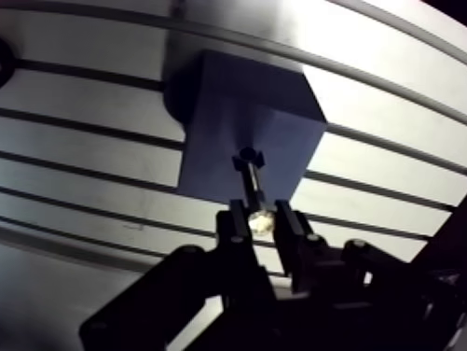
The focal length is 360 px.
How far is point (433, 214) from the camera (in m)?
0.33
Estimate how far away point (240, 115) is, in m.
0.19
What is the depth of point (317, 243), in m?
0.13
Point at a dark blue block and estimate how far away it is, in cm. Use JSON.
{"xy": [242, 102], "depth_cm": 18.9}
